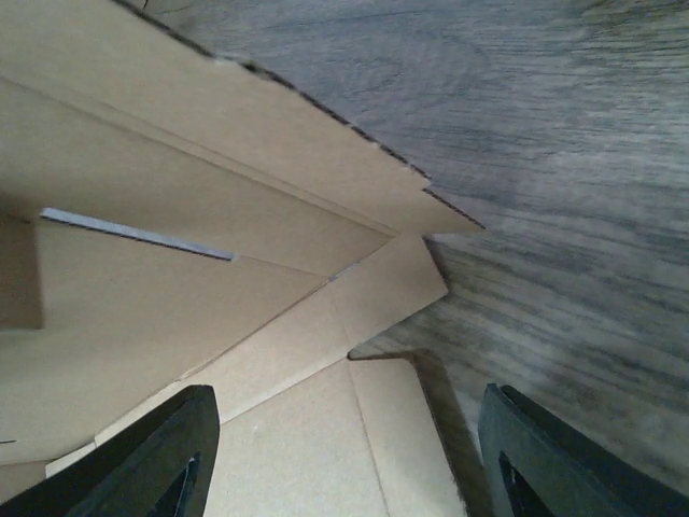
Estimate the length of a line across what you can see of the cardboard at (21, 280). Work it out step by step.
Physical size ≈ 2.2 cm
Opposite edges: (21, 221), (21, 329)
Size in pixels = 329 - 221 = 108 px
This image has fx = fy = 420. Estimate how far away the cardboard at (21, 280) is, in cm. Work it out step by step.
Depth = focal length * physical size / size in pixels = 420 * 2.2 / 108 = 8.6 cm
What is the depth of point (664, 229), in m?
0.094
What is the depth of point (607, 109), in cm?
10.8
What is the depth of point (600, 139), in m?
0.107
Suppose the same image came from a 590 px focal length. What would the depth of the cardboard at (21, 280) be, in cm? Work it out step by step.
Depth = focal length * physical size / size in pixels = 590 * 2.2 / 108 = 12.0 cm
